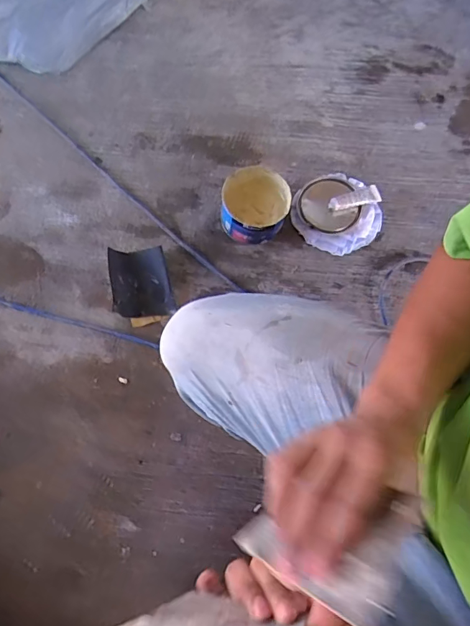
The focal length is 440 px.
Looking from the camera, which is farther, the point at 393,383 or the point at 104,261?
the point at 104,261

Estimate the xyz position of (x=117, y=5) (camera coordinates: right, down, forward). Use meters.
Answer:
(-0.307, -0.804, 1.139)

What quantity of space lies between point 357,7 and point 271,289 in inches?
40.94

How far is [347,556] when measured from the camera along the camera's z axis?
263 mm

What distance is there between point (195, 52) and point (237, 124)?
0.943 ft

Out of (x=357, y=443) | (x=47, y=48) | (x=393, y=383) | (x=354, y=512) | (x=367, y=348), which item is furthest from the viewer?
(x=47, y=48)

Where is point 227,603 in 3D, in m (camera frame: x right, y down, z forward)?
(-0.007, 0.240, 0.366)

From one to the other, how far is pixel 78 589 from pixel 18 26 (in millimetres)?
1206

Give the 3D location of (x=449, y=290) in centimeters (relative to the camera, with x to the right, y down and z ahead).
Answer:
(19.4, -2.0, 40.6)

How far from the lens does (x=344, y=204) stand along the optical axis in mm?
922

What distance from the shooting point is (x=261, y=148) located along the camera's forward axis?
3.329ft

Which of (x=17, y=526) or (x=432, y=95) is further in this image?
(x=432, y=95)

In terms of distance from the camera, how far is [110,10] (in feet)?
3.705

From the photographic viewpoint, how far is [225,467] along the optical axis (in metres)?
0.783

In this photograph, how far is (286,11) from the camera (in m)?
1.223

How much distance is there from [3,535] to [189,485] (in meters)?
0.320

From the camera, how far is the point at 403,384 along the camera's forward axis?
14.61 inches

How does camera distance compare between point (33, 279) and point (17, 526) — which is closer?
point (17, 526)

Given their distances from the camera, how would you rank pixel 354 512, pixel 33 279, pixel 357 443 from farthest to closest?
pixel 33 279
pixel 357 443
pixel 354 512

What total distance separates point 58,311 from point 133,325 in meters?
0.155

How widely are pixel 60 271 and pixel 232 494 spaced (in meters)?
0.543

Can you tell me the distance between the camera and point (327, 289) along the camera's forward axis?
2.978 feet

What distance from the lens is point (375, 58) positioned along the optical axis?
1192mm
